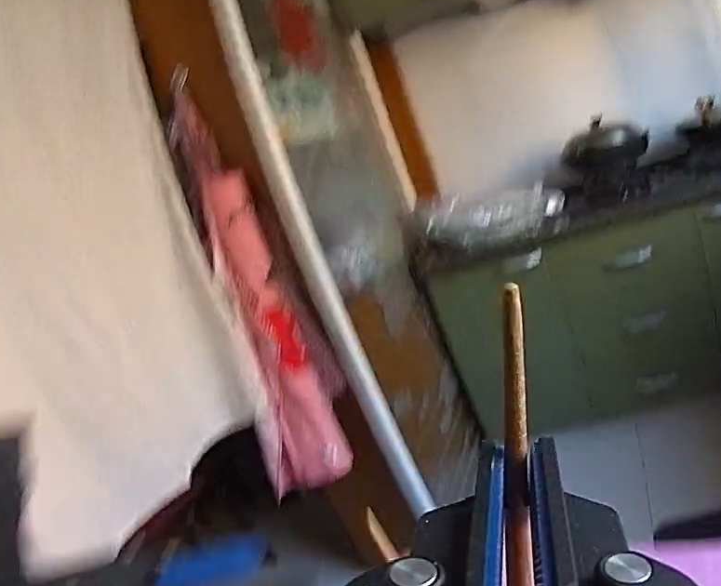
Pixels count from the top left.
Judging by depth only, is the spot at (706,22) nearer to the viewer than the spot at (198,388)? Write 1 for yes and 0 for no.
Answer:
0
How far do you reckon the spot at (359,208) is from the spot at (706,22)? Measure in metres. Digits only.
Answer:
1.50
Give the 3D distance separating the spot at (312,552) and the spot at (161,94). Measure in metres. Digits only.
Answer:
1.59
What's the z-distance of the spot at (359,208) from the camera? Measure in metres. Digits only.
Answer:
1.66
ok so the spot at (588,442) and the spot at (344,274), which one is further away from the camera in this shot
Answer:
spot at (588,442)
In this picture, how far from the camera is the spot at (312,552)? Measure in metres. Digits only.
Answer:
1.96
